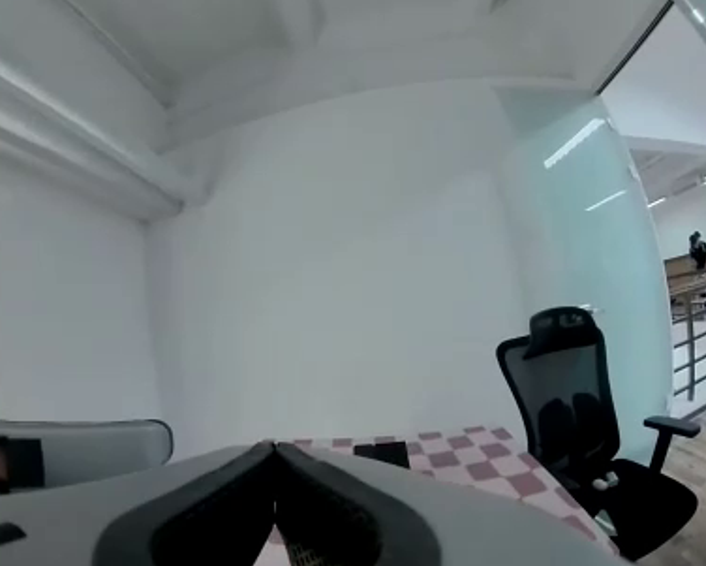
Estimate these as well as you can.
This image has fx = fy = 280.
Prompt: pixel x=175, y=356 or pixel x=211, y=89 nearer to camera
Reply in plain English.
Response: Should be pixel x=175, y=356.

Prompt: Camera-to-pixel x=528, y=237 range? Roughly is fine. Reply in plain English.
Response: That's 5 ft.

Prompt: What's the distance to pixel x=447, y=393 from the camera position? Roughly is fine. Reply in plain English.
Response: It's 5 ft away.

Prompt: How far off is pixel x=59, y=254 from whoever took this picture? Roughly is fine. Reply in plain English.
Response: The camera is 3 ft from pixel x=59, y=254.

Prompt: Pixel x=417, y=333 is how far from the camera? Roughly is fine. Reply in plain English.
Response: Close to 5 ft.

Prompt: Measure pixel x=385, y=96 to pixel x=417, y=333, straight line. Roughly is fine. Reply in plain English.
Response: My estimate is 5 ft.

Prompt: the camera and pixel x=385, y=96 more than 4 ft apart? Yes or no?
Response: yes

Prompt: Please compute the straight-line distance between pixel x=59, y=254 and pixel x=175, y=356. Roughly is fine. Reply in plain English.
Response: Around 3 ft.

